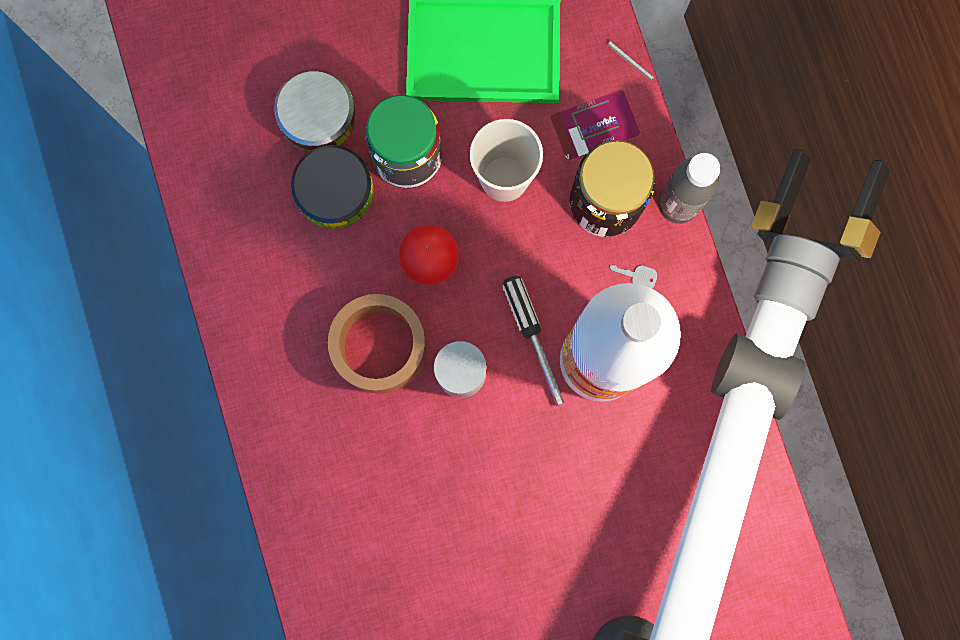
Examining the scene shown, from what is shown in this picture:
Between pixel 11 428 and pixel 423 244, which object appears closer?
pixel 11 428

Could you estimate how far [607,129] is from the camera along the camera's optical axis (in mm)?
1241

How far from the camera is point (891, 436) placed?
1.774 meters

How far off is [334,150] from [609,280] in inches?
12.76

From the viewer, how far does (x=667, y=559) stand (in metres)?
1.180

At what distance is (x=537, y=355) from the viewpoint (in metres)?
1.195

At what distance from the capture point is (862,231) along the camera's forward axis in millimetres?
1062

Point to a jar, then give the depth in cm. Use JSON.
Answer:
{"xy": [404, 141], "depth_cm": 113.4}

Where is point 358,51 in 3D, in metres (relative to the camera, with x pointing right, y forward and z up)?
(-0.134, 1.254, 0.297)

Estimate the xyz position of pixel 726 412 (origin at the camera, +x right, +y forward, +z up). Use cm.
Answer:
(23.0, 106.0, -8.6)

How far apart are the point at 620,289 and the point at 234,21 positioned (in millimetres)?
575

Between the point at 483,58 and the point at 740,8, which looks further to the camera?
the point at 740,8

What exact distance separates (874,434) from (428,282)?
986 millimetres

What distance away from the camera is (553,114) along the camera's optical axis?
124.3cm

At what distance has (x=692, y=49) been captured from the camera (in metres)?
2.162

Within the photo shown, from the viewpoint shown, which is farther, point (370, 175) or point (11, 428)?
point (370, 175)

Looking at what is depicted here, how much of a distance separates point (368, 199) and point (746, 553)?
1.780ft

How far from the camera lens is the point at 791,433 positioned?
2064 mm
